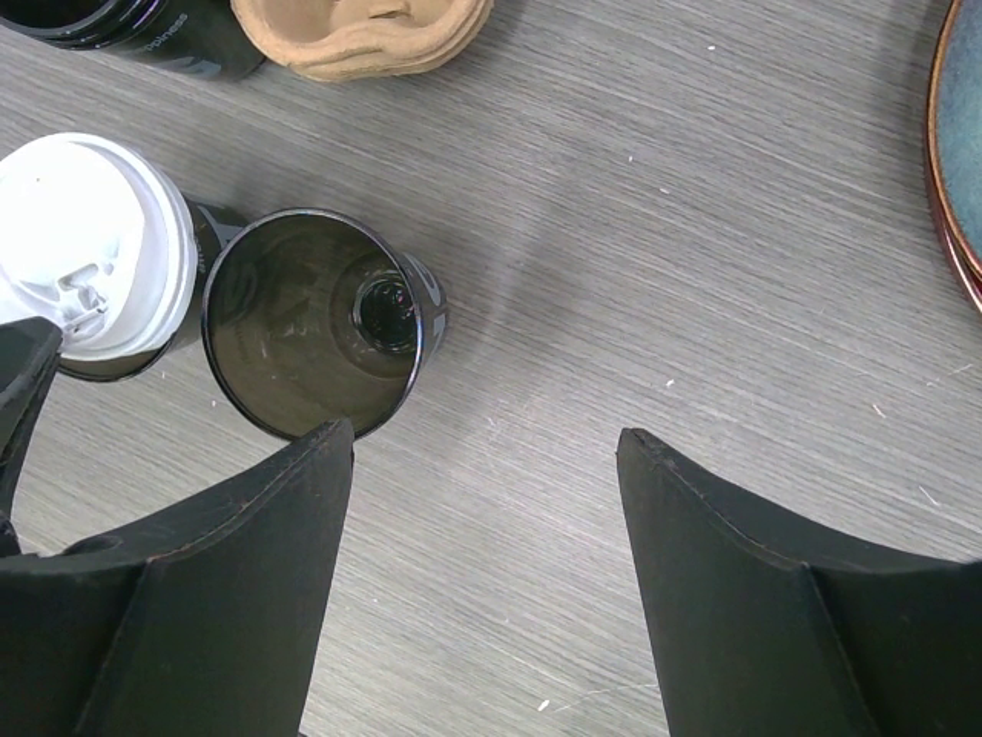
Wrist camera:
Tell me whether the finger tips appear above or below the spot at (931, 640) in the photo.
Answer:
above
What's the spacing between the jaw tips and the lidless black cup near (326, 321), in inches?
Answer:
roughly 7.1 in
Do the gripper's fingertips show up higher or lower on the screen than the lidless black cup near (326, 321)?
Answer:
lower
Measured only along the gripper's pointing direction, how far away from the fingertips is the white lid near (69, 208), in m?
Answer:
roughly 0.106 m
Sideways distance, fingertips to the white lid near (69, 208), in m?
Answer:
0.156 m to the left
